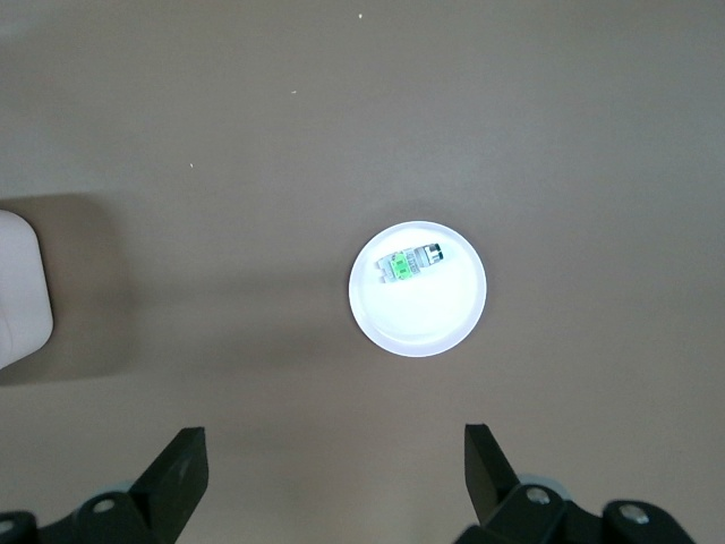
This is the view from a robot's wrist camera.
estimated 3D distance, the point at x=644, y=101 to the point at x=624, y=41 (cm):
8.1
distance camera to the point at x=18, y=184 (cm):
58.6
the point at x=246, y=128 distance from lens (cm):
57.9
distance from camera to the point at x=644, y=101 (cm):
57.5
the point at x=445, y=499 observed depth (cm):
64.4
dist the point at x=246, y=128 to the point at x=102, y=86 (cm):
19.6
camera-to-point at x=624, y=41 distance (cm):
56.6
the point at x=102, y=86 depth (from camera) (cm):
57.1
